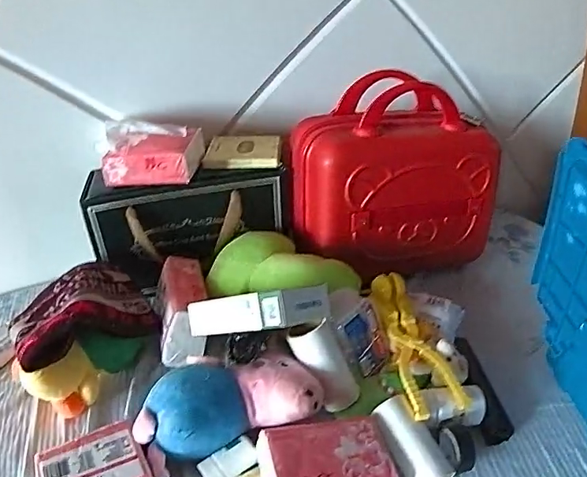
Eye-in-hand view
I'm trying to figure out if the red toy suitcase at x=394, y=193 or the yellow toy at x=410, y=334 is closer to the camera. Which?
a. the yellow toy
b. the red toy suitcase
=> a. the yellow toy
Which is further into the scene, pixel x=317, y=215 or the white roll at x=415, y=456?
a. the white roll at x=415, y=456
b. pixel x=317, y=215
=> b. pixel x=317, y=215
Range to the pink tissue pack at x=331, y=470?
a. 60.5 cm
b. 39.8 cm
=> b. 39.8 cm
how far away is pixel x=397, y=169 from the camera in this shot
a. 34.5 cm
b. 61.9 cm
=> b. 61.9 cm
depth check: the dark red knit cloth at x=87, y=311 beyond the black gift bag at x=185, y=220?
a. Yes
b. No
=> b. No
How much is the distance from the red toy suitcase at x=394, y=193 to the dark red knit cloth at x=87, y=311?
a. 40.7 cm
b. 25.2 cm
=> a. 40.7 cm
